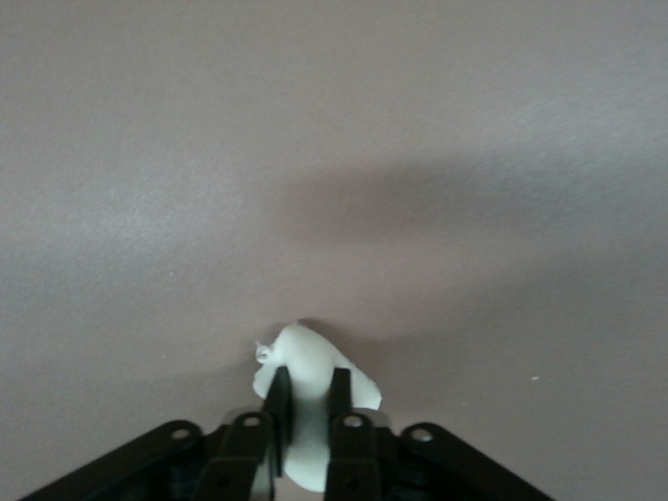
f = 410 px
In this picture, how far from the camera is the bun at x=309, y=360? 14.7 cm
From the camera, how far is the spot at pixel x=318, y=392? 14.3 cm
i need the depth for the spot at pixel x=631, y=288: 16.2 cm
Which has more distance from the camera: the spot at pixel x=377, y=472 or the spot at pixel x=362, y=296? the spot at pixel x=362, y=296
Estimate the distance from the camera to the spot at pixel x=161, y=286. 15.9 cm
